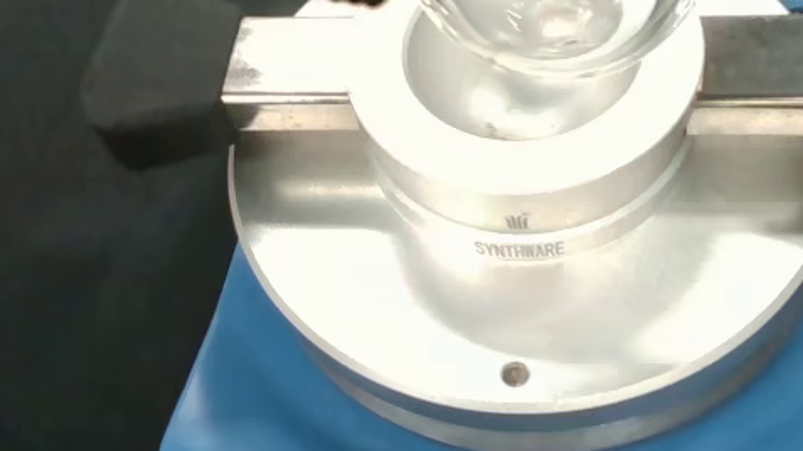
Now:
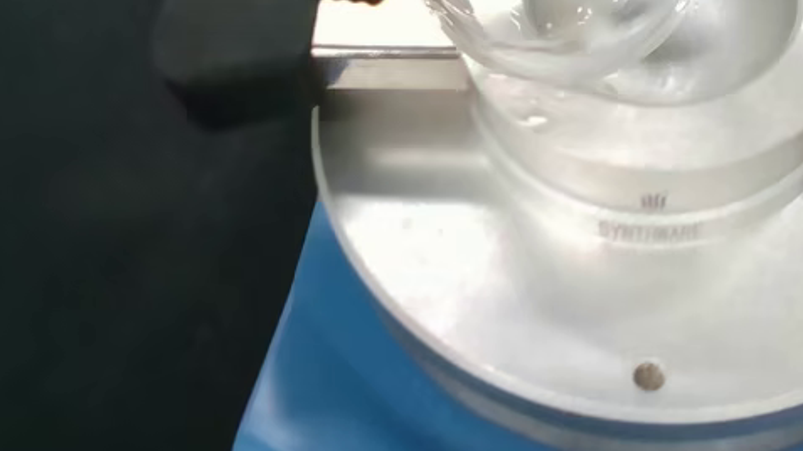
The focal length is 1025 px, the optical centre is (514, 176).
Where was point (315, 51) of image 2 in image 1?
[225, 98]
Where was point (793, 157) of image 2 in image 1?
[637, 182]
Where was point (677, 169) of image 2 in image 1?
[534, 193]
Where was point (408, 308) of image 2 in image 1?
[309, 321]
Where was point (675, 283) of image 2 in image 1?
[543, 294]
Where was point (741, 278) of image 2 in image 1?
[599, 288]
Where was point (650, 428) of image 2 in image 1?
[518, 419]
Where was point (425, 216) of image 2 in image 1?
[327, 241]
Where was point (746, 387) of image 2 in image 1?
[599, 381]
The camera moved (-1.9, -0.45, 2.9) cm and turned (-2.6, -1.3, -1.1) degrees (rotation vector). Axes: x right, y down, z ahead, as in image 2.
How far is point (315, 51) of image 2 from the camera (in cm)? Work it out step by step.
In image 1: (225, 98)
Lens distortion: small
Without the rotation = (225, 98) rotated by (2.6, 1.3, 1.1) degrees = (251, 46)
Disparity in x = 251 − 315 = -64 px
Pixels from centre = 251 − 514 = -263 px
Depth = (focal length × move right − pixels from centre × move ahead) / disparity = (1025 × (-1.9) − (-263) × 2.9) / (-64) = (-1947.5 − (-762.7)) / (-64) = -1184.8 / (-64) = 18.5 cm
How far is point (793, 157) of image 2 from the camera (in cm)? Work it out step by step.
In image 1: (637, 182)
Lens distortion: small
Without the rotation = (637, 182) rotated by (2.6, 1.3, 1.1) degrees = (661, 138)
Disparity in x = 661 − 793 = -132 px
Pixels from centre = 661 − 514 = 147 px
Depth = (focal length × move right − pixels from centre × move ahead) / disparity = (1025 × (-1.9) − 147 × 2.9) / (-132) = (-1947.5 − 426.3) / (-132) = -2373.8 / (-132) = 18.0 cm
